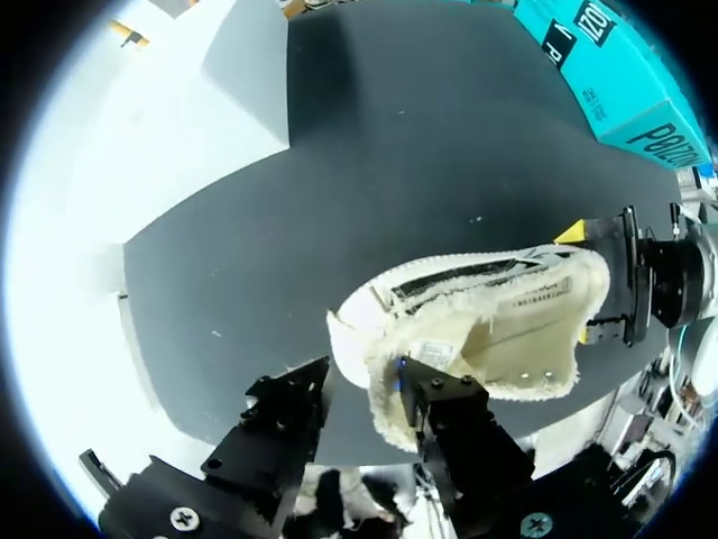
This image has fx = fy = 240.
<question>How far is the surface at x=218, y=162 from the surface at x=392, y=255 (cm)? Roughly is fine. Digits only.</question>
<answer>20</answer>
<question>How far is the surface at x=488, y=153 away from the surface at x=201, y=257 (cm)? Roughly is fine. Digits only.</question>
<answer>33</answer>
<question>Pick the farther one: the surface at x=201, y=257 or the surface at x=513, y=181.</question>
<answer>surface at x=201, y=257</answer>
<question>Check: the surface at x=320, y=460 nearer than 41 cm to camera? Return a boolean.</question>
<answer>True</answer>
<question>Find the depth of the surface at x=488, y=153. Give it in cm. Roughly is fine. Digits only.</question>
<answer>19</answer>
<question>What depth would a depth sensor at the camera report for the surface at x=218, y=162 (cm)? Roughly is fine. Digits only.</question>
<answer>18</answer>
